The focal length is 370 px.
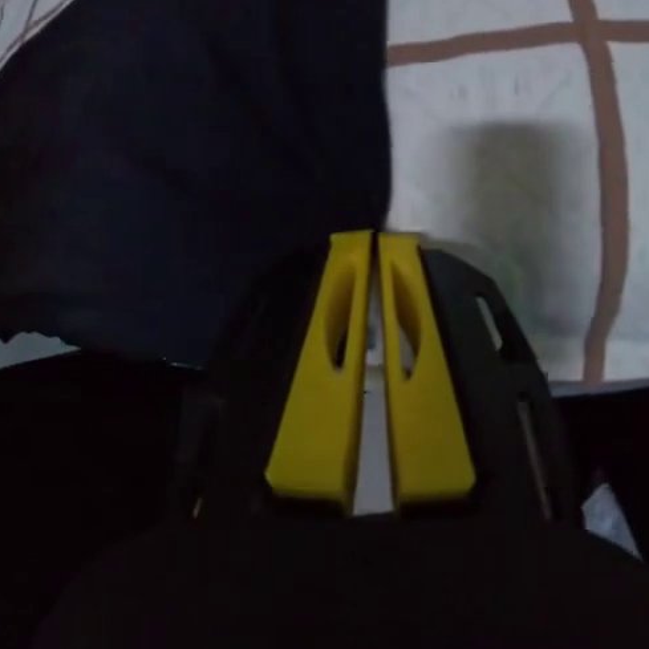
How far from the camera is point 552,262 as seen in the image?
17.1 cm

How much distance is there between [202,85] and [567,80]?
0.762ft

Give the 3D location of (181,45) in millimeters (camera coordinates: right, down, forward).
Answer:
(-116, -202, 220)

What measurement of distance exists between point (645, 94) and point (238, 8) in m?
0.262

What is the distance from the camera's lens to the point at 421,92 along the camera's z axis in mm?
170

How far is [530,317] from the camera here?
197 millimetres

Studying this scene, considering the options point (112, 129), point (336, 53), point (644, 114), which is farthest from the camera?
point (112, 129)

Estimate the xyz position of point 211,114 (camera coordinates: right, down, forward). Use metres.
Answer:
(-0.081, -0.138, 0.222)

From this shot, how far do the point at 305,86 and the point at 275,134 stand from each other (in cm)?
3.5

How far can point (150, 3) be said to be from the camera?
0.218 metres

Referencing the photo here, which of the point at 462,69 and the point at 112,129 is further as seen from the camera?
the point at 112,129

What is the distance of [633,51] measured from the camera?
11.3cm

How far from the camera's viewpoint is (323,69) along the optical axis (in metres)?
0.189

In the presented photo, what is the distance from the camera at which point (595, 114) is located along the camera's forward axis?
0.134 meters

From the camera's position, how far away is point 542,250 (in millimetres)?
170

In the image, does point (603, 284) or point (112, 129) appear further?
point (112, 129)

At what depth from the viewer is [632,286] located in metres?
0.157

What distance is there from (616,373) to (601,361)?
0.016 meters

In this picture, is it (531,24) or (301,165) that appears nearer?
(531,24)

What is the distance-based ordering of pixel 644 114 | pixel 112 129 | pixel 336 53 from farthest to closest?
pixel 112 129 → pixel 336 53 → pixel 644 114

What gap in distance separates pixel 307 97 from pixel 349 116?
0.031 m

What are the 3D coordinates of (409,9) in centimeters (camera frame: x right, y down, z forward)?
(4.3, -17.9, 16.0)
